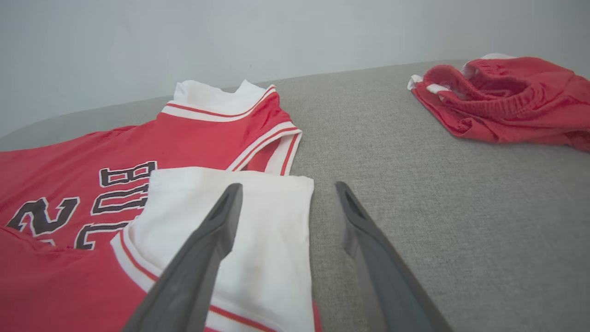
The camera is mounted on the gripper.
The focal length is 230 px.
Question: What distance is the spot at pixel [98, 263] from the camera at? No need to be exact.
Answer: Roughly 6 inches from the viewpoint.

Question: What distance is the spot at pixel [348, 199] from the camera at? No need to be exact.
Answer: Roughly 4 inches from the viewpoint.

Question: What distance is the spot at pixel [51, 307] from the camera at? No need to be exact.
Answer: Roughly 5 inches from the viewpoint.

